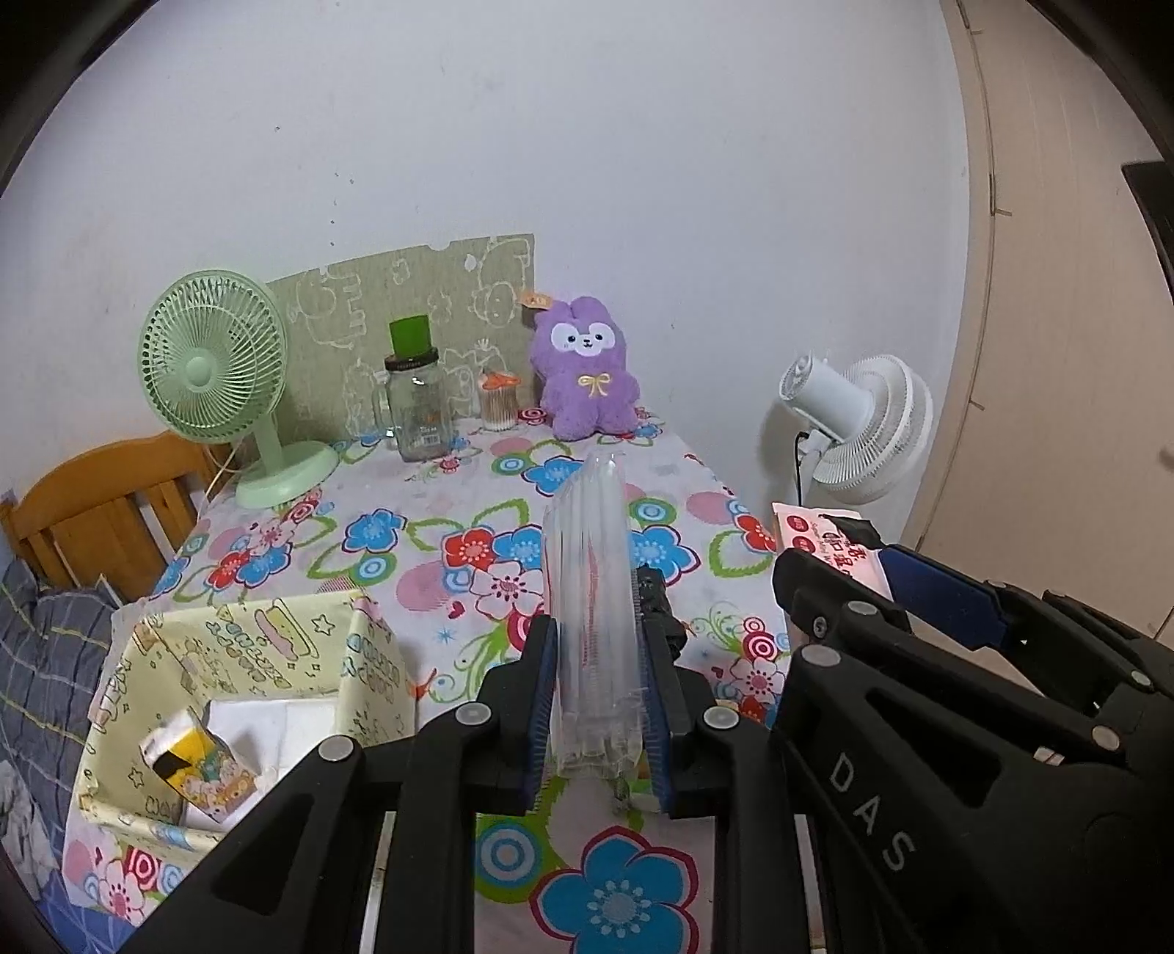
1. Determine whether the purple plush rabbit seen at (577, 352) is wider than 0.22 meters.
no
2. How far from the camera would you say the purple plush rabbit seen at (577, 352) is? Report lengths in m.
From the lens, the purple plush rabbit seen at (577, 352) is about 0.583 meters away.
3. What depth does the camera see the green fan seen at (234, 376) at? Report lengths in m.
The camera is separated from the green fan seen at (234, 376) by 0.365 meters.
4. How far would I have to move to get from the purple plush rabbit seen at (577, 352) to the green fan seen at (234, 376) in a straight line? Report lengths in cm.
Straight-line distance, the purple plush rabbit seen at (577, 352) to the green fan seen at (234, 376): 43.8 centimeters.
